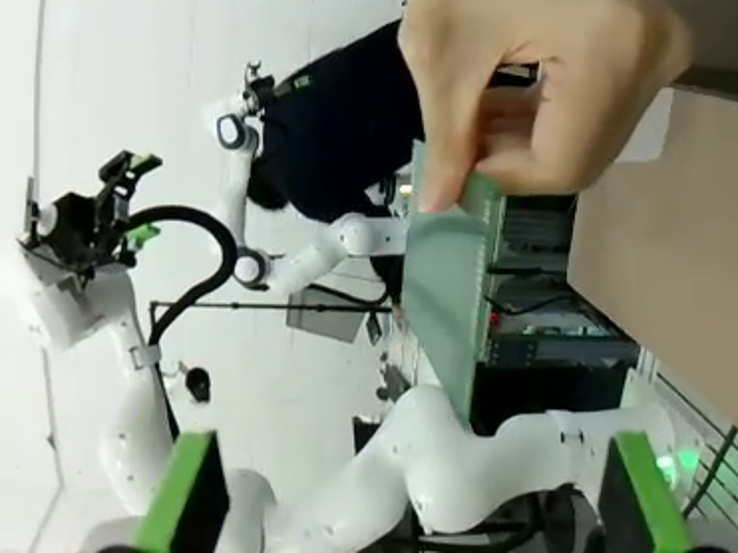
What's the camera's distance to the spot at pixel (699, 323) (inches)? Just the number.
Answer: 27.4
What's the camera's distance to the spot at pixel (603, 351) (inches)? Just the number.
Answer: 85.0
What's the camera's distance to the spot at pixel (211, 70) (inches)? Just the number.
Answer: 119.4
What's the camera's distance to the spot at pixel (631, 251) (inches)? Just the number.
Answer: 33.4
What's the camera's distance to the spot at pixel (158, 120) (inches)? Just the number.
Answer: 120.6
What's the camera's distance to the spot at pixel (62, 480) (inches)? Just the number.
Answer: 139.2
